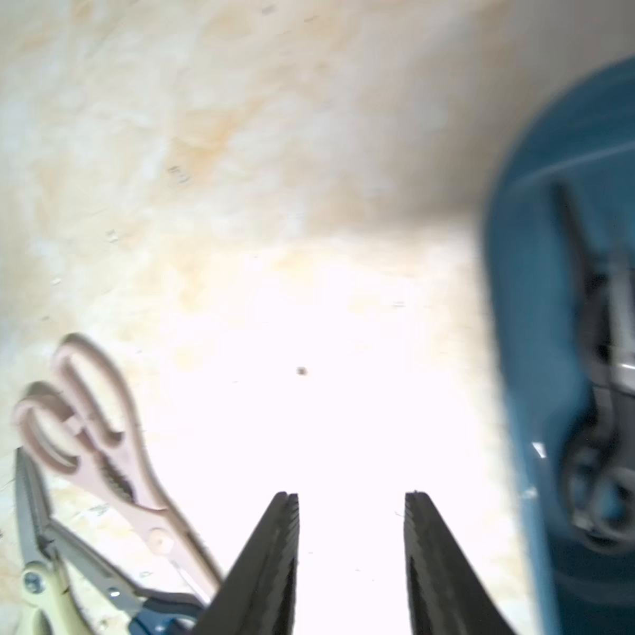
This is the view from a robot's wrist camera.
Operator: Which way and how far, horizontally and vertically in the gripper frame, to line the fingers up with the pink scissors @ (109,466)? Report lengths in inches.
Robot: 5.9 in to the left / 3.8 in down.
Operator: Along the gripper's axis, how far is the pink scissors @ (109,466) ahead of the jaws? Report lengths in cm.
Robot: 9.7 cm.
